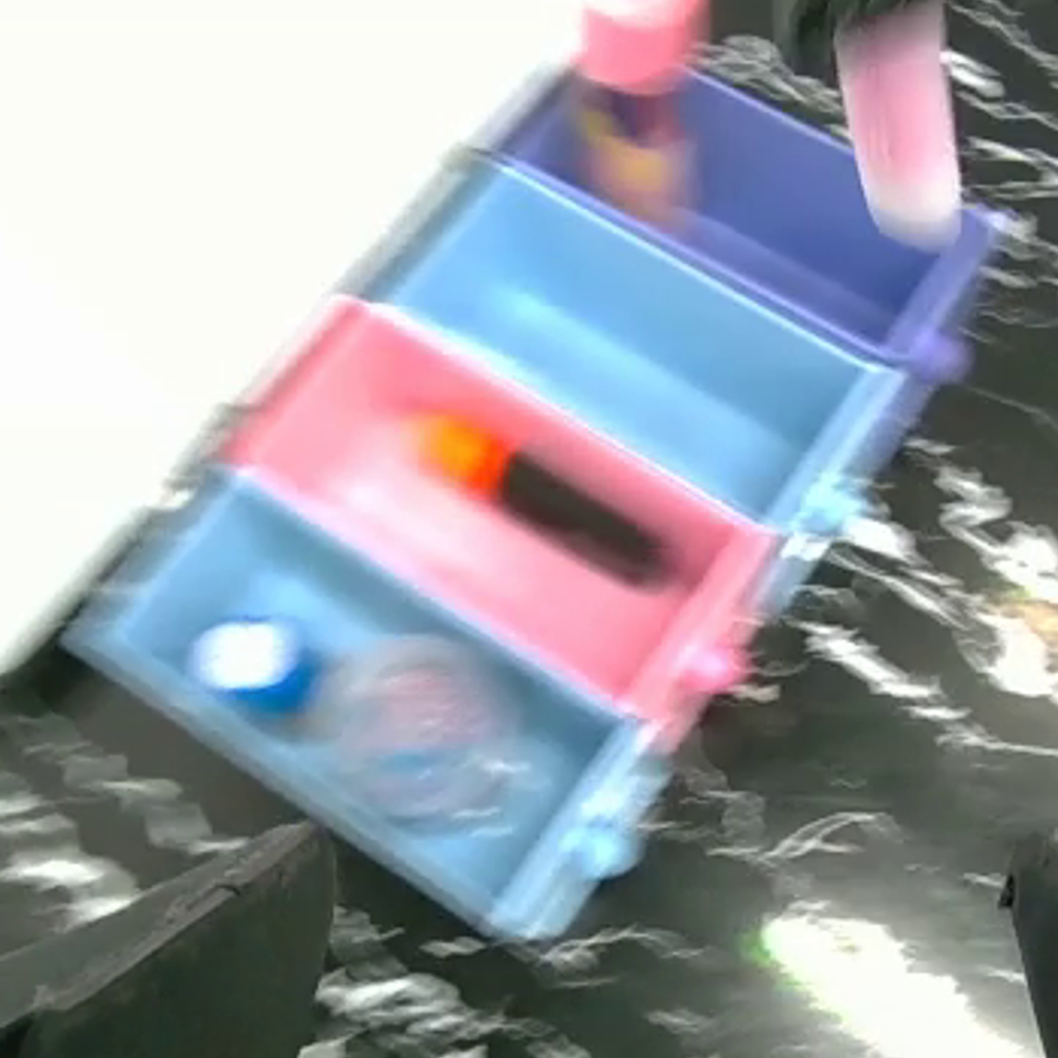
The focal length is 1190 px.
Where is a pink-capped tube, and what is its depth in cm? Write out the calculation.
Pixel: (641, 19)
Edge pixels: (579, 83), (676, 93)
Apparent size = √((676 − 579)² + (93 − 83)²) = 98 px
Actual size ≈ 3.4 cm
Depth = focal length × actual size ÷ apparent size = 1190 × 3.4 ÷ 98 = 41.3 cm
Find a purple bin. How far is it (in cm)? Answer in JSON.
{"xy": [783, 225], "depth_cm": 48.4}
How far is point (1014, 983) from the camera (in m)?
0.416
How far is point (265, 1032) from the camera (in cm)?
12.5
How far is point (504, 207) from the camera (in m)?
0.443
